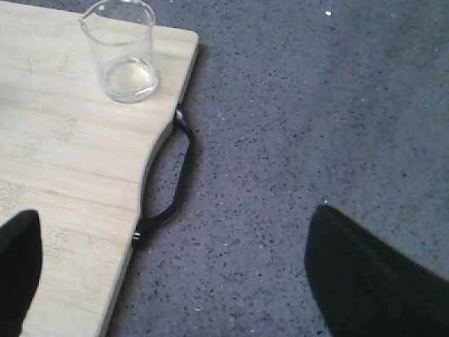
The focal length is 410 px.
The distance between the lens and the black handle at (187,160) is 28.4 centimetres.
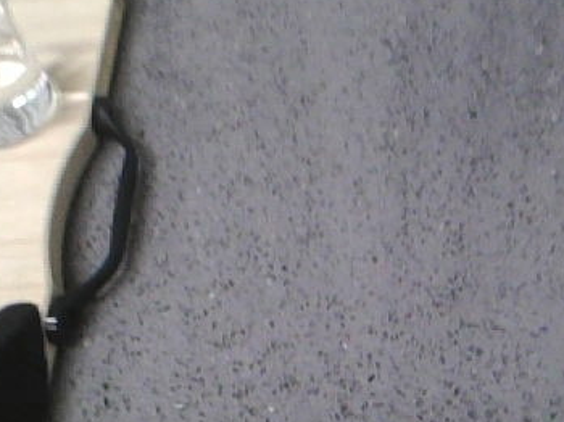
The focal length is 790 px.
The distance between the lens and the black loop handle at (97,213) is 32.7 centimetres.
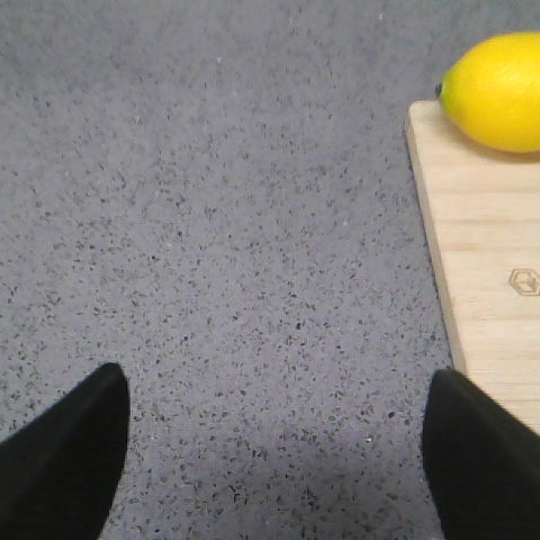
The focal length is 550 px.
The distance between the lens and the small logo is 28.2 centimetres.
